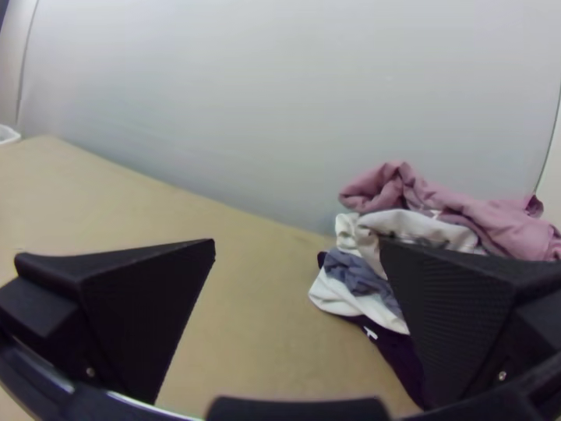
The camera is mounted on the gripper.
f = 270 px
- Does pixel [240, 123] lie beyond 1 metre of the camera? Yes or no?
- No
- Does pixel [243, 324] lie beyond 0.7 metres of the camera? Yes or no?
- No
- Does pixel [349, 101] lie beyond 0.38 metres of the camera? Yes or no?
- Yes
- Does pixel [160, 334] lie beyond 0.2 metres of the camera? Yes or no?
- No
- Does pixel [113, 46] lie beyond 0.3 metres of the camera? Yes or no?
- Yes
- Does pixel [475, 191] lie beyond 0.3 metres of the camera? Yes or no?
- Yes
